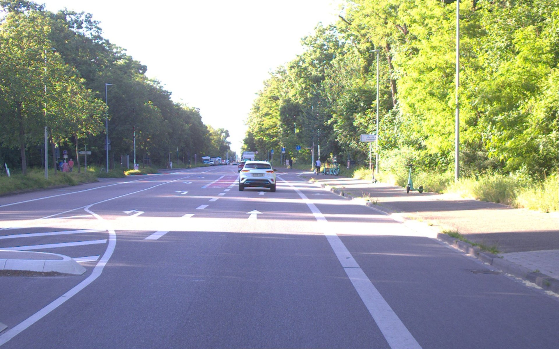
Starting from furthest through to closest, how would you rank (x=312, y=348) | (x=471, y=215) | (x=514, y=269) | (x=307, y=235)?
(x=471, y=215) → (x=307, y=235) → (x=514, y=269) → (x=312, y=348)

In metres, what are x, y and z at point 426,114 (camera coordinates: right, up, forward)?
(7.43, 2.82, 49.70)

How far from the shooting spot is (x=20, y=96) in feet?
160

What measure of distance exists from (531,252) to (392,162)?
4840 centimetres

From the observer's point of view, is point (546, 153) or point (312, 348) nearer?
point (312, 348)

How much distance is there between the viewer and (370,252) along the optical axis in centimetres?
1681

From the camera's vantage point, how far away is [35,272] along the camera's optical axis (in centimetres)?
1284

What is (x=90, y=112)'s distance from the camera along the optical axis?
6708 centimetres

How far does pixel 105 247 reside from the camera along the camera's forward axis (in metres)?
16.9

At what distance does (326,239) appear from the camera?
19.3 m

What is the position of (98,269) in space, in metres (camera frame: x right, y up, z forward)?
(-2.47, -1.35, 13.72)

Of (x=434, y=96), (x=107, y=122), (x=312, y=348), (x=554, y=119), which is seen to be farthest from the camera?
(x=107, y=122)

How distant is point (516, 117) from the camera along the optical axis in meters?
34.6

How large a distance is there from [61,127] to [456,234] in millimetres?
50248

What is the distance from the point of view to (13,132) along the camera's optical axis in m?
54.0

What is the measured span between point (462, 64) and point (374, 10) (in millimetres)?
20345

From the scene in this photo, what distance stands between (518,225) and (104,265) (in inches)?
401

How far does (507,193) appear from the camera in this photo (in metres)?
29.8

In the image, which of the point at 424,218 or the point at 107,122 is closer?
the point at 424,218

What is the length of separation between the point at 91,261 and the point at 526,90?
61.1ft

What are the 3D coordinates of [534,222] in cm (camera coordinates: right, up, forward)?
(557, -111, 2165)

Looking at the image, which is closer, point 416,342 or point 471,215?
point 416,342

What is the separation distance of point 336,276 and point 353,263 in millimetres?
1791
